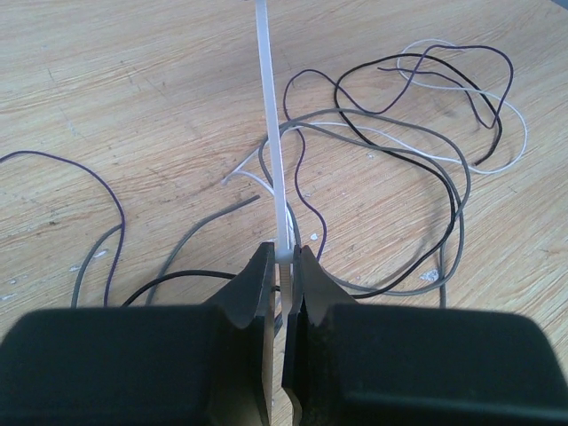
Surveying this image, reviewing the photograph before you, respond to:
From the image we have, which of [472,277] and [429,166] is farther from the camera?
[429,166]

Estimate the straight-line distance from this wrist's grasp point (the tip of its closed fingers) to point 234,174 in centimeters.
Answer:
12.9

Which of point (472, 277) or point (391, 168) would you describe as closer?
point (472, 277)

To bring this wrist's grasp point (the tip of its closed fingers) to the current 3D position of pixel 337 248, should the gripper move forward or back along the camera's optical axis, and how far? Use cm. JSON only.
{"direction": "forward", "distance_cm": 9.2}

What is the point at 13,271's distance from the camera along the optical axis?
21.0cm

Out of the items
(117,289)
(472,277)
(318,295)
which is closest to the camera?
(318,295)

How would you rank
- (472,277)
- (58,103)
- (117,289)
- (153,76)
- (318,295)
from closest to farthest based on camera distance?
(318,295) → (117,289) → (472,277) → (58,103) → (153,76)

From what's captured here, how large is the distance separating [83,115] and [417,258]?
282mm

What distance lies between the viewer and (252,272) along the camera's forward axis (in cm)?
10.6

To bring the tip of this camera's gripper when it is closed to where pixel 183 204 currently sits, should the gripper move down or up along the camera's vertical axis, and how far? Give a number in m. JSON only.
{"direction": "up", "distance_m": 0.025}

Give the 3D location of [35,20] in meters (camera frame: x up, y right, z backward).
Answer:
(0.187, -0.240, -0.333)

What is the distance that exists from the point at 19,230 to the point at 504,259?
0.335 m

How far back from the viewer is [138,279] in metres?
0.216

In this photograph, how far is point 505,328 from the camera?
0.107 ft

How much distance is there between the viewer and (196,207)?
0.810ft

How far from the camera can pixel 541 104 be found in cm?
34.6

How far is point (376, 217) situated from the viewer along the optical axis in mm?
258

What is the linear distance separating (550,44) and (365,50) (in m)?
0.232

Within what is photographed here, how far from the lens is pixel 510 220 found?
0.881ft

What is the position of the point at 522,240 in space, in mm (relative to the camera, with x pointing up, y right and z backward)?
(-20, 180, -260)

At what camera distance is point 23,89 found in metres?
0.287

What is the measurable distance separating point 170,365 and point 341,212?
9.08 inches

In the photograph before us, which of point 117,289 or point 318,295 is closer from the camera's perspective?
point 318,295

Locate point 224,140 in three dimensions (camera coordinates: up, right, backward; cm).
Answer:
(5.9, -4.8, -28.1)

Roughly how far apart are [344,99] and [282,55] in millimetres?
82

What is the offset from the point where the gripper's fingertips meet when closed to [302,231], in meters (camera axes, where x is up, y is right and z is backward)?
(0.006, 0.019, -0.096)

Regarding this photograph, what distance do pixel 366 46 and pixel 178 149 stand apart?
23.4 centimetres
